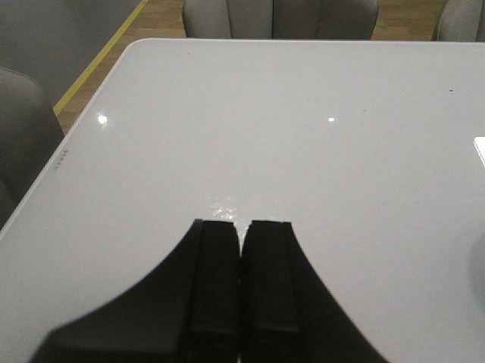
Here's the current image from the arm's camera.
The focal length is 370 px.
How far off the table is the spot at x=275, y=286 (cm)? 29.1 cm
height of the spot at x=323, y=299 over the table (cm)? 29.2 cm
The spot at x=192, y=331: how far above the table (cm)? 29.8 cm
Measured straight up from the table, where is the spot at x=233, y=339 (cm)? 29.8 cm
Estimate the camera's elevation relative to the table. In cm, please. 36.9 cm
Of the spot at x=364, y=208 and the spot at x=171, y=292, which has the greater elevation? the spot at x=171, y=292
